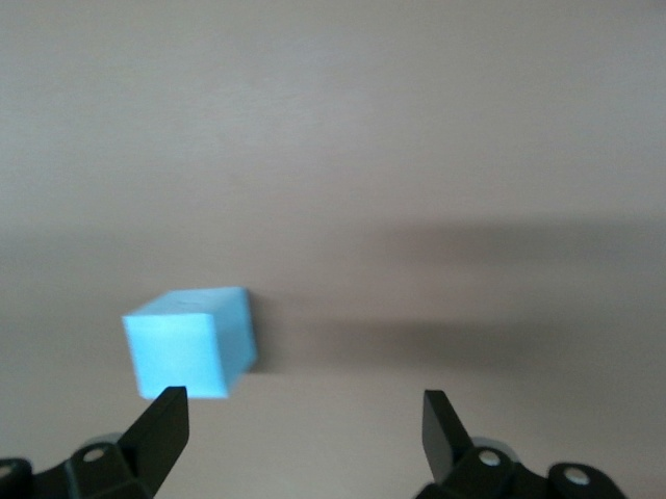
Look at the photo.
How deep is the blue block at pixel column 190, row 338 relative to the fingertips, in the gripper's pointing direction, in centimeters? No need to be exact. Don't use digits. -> eight centimetres
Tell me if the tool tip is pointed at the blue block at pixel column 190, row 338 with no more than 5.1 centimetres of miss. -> no
